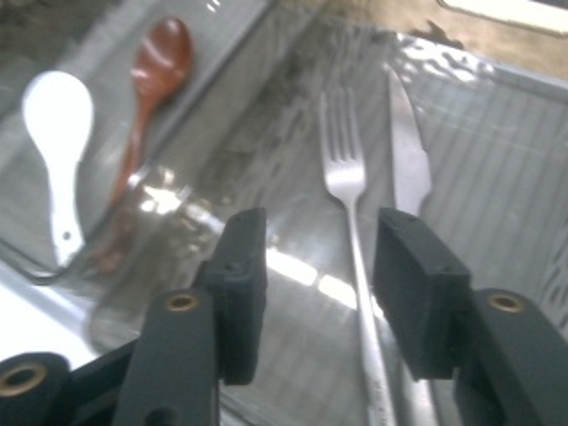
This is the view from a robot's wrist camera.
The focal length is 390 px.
Distance from camera to the metal fork at (350, 213): does it exceed 10 centimetres?
Options: No | Yes
Yes
Estimate depth: the surface at (485, 377).
Options: 6 centimetres | 3 centimetres
6 centimetres
How far from the camera would you say the knife at (407, 151) is?
Options: 49 centimetres | 23 centimetres
23 centimetres
the surface at (293, 299) further than 10 centimetres from cam
Options: Yes | No
Yes
depth check: the surface at (256, 105) vs the surface at (77, 93), which is farther
Options: the surface at (256, 105) | the surface at (77, 93)
the surface at (77, 93)
In this photo, does the surface at (228, 307) lie less than 4.6 centimetres from the point the shot was taken from?
Options: Yes | No
No
please estimate depth for the surface at (478, 96)
Options: 25 centimetres | 13 centimetres | 46 centimetres | 7 centimetres
25 centimetres
Give me the direct distance from the metal fork at (350, 213) to the knife at (407, 151).
Options: 3 centimetres | 5 centimetres
5 centimetres
